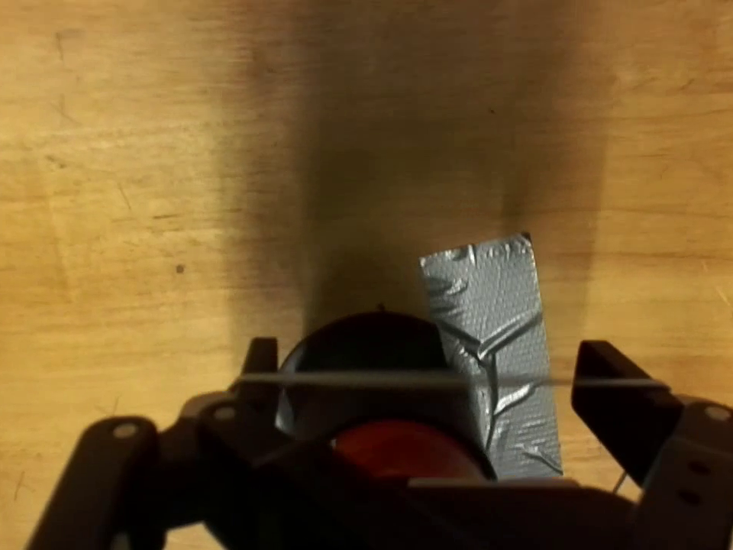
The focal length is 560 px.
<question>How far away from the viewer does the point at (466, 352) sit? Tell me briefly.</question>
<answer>The estimated depth of the point at (466, 352) from the camera is 26.1 centimeters.</answer>
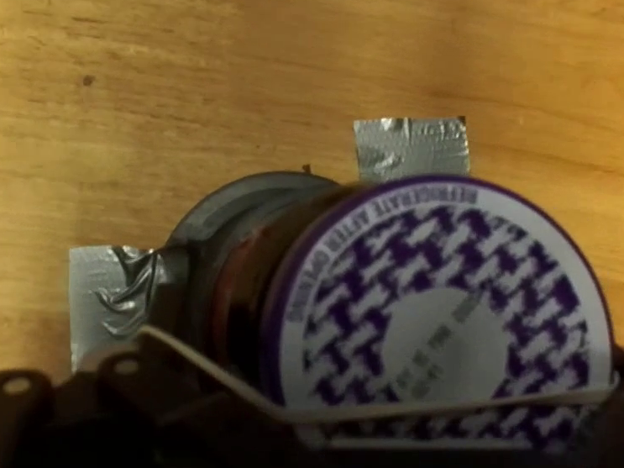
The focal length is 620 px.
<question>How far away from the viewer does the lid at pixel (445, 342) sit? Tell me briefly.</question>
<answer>The estimated depth of the lid at pixel (445, 342) from the camera is 11.4 centimeters.</answer>
